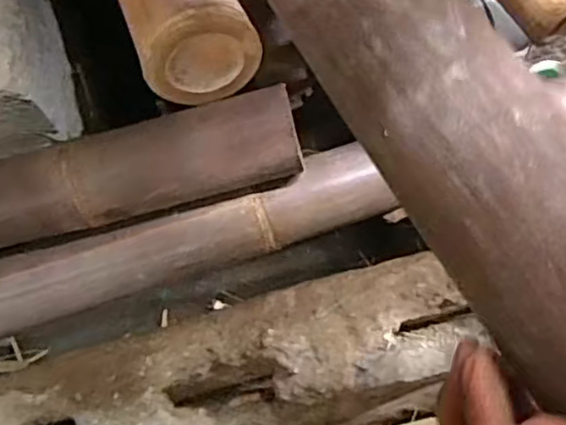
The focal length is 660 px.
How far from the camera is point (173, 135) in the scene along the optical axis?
1.737 ft

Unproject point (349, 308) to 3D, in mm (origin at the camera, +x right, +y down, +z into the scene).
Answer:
(57, 80, 577)

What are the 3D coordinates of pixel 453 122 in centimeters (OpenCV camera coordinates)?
(6.3, -3.4, 24.1)

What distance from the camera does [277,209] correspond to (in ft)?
1.84

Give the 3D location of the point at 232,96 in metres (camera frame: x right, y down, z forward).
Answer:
(-0.043, -0.098, 0.548)

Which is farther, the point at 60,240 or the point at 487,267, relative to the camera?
the point at 60,240

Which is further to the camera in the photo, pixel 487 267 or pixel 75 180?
pixel 75 180

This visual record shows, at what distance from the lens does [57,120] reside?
1.20m

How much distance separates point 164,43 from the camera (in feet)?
1.59

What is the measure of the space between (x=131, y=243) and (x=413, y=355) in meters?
0.28

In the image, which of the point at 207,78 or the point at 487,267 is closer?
the point at 487,267

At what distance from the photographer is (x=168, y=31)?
18.81 inches

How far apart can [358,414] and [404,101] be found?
1.674 ft

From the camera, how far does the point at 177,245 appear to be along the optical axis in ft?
1.85

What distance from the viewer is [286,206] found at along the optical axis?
563 mm

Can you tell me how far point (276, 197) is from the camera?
0.56 metres

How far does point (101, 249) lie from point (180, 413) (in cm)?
20.6

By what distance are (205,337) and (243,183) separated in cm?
13.8

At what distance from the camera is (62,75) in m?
1.34

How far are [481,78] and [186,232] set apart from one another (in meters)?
0.36

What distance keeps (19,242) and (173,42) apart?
8.44 inches
